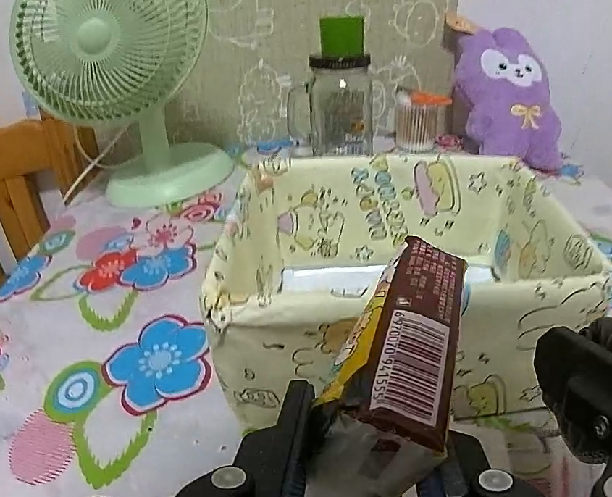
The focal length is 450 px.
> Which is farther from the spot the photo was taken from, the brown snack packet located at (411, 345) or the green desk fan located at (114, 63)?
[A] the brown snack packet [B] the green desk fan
[B]
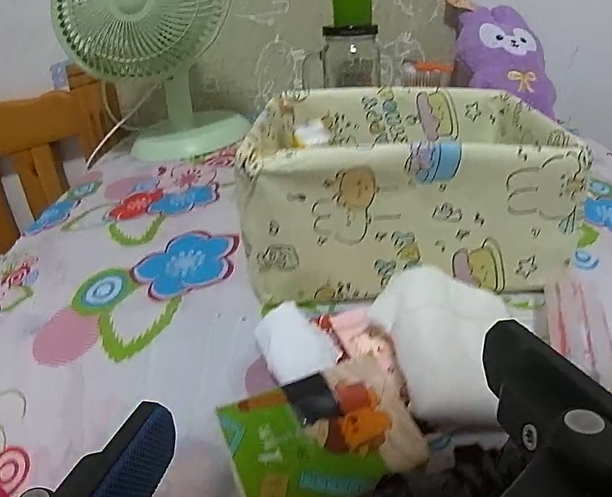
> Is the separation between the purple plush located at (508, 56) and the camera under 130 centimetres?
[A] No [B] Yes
[B]
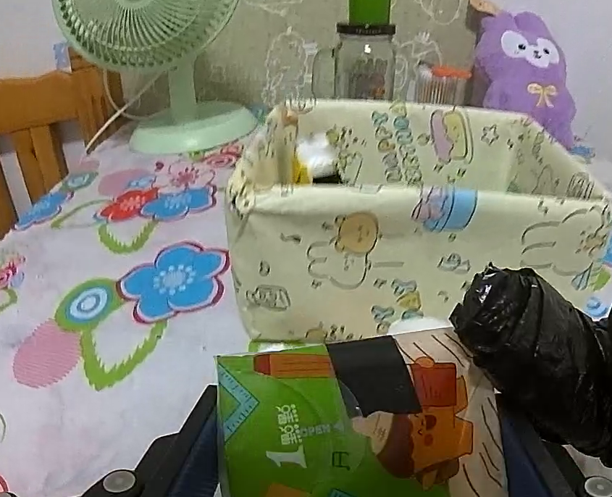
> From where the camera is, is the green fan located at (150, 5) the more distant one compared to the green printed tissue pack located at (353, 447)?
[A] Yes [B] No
[A]
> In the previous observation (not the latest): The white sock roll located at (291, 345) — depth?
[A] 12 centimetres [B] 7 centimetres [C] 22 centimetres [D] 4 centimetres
[C]
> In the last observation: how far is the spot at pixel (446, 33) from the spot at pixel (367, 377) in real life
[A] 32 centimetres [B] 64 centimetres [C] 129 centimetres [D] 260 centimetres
[B]
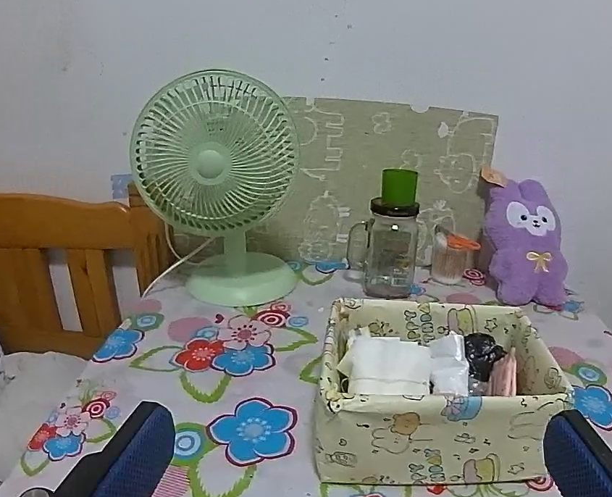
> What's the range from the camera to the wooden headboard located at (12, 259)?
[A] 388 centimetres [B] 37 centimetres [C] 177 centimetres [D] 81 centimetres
[D]
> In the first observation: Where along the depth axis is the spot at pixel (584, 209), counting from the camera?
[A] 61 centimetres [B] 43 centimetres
[B]
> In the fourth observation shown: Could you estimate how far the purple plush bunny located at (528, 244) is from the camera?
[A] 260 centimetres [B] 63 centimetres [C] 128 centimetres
[B]
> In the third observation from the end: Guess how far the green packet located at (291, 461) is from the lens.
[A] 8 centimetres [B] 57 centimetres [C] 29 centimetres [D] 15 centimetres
[D]
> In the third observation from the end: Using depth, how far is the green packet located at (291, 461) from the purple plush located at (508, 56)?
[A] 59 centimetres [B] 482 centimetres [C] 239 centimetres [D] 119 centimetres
[A]
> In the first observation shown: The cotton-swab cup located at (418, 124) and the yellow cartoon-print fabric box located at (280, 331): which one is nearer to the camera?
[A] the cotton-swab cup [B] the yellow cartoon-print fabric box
[B]
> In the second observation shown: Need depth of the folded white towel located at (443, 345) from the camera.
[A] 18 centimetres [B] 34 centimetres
[A]
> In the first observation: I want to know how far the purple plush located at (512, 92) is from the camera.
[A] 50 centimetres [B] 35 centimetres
[A]
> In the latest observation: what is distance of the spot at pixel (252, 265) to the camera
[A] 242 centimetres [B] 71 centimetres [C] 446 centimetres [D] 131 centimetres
[B]
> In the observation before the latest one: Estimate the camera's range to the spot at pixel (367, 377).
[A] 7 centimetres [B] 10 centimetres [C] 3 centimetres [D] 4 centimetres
[B]
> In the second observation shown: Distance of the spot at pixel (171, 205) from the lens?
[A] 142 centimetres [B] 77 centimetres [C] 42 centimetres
[C]
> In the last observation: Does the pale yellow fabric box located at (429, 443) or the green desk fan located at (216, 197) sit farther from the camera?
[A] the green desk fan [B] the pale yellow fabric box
[A]
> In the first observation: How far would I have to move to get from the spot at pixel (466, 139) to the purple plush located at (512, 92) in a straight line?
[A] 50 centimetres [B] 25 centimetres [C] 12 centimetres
[C]
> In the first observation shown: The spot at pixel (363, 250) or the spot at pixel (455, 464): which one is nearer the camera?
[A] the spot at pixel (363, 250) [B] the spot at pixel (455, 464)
[B]
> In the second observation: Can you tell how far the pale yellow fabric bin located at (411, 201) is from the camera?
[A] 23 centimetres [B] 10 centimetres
[A]
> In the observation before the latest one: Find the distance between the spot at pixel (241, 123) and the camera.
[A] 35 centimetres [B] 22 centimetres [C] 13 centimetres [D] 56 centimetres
[D]
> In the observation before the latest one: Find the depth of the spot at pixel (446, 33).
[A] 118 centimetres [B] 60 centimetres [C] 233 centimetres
[B]
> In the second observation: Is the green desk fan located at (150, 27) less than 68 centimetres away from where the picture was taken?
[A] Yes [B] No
[A]
